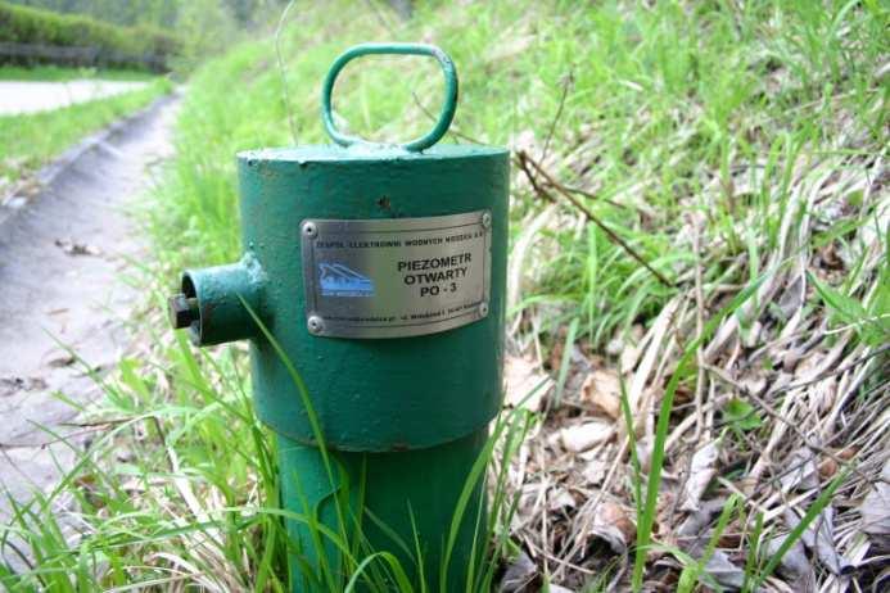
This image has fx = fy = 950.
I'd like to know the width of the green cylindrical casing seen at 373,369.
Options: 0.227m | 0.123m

0.123m

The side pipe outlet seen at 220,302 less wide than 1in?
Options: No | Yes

No

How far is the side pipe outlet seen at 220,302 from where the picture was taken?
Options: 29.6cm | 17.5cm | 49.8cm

49.8cm

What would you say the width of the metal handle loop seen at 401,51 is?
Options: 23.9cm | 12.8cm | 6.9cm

6.9cm

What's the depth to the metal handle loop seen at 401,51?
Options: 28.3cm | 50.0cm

50.0cm

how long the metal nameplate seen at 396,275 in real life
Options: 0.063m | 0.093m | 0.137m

0.093m

